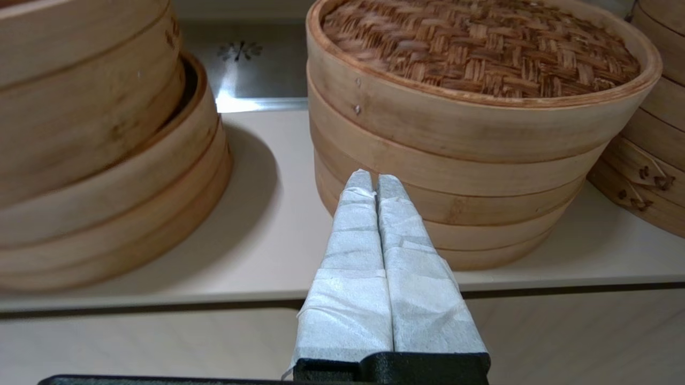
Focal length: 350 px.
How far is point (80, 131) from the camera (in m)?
0.227
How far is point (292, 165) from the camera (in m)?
0.402
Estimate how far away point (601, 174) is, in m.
0.381
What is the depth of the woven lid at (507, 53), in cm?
27.2
